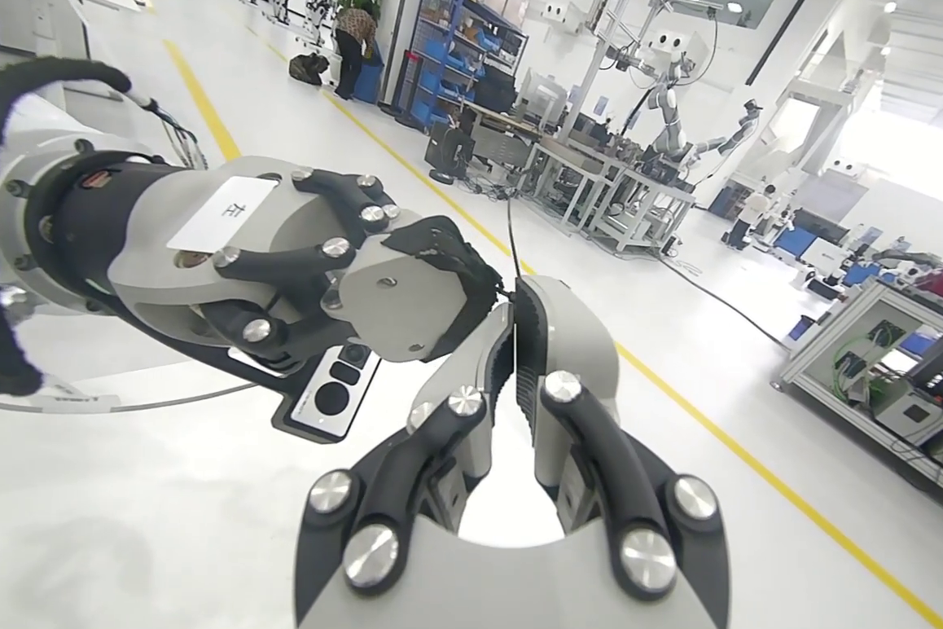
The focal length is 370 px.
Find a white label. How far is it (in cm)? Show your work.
Pixel: (219, 213)
Endpoints: (189, 251), (258, 178)
Size in the image = √((258 - 189)² + (251 - 178)²) = 100 px
Physical size ≈ 3.8 cm
Distance from the camera = focal length · physical size / size in the image = 370 · 3.8 / 100 = 14.1 cm
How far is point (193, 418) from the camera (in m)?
0.332
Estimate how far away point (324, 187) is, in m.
0.141
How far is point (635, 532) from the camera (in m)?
0.058
